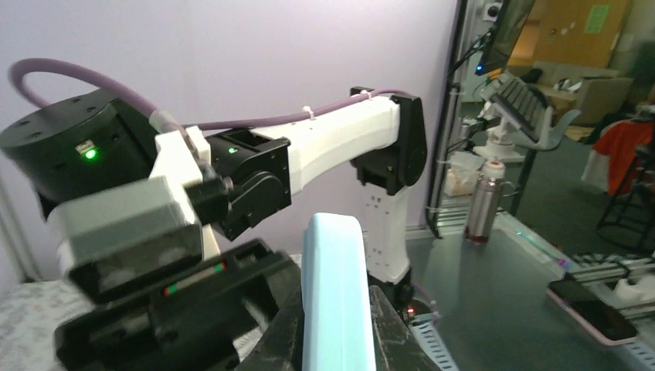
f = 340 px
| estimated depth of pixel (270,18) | 0.680 m. |
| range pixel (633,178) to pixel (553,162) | 1.266 m. |
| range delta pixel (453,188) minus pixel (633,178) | -1.396 m. |
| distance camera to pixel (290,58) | 0.722 m. |
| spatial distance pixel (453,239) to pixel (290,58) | 0.644 m. |
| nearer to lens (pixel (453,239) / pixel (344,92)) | Pixel (344,92). |
